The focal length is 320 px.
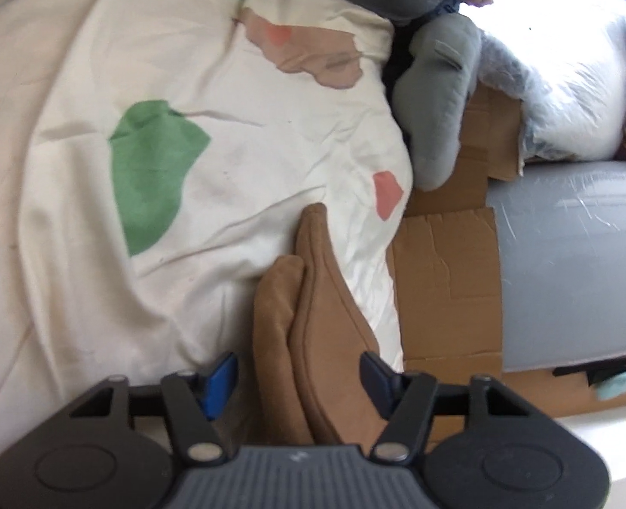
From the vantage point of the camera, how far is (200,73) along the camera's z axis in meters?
0.14

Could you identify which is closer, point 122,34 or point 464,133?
point 122,34

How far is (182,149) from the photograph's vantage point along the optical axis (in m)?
0.13

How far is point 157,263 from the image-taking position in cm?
11.9

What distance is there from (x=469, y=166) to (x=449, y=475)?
0.61 metres

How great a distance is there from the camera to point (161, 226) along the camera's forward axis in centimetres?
12.2

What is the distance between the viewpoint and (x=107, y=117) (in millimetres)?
93

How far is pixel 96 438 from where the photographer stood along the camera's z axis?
0.05 metres

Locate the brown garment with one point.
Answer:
(313, 323)

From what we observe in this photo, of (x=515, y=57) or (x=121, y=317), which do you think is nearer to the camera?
(x=121, y=317)

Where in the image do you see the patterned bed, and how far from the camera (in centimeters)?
(87, 173), 8.7 centimeters

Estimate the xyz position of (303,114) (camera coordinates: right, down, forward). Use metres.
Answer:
(-0.007, -0.118, 0.246)

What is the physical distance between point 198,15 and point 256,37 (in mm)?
67

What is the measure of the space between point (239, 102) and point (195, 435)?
178 mm

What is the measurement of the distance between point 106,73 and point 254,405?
0.18 metres

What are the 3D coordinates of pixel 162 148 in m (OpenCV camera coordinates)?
(-0.065, -0.047, 0.121)

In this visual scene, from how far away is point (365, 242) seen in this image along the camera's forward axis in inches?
13.07

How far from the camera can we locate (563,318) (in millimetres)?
493

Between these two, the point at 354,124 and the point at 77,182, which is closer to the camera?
the point at 77,182
